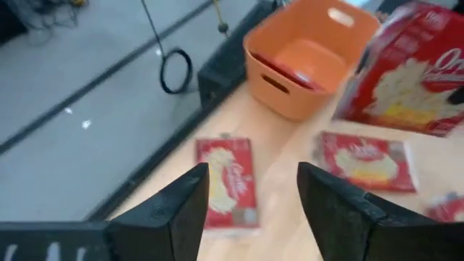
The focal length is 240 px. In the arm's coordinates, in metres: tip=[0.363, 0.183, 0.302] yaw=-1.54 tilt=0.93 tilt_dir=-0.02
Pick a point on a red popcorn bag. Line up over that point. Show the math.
Red popcorn bag: at (226, 180)
Spot straight below the gripper: (230, 250)
Error right in the image ~ -0.008 m
Error up in the image ~ 0.106 m
Image right, in the arm's axes = (cos(yaw), sin(yaw)) = (cos(-1.54), sin(-1.54)) = (0.031, -1.000)
Image up, in the arm's axes = (-sin(yaw), cos(yaw)) = (1.000, 0.031)
Move = error right * image right + error up * image up = -0.008 * (0.031, -1.000) + 0.106 * (1.000, 0.031) = (0.106, 0.011) m
Target = tip + move = (0.363, 0.183) + (0.106, 0.011) = (0.469, 0.194) m
Length of the move = sqrt(0.106**2 + 0.011**2) = 0.107 m
Lined up before the move (within 0.02 m)? 0.107 >= 0.02, so no
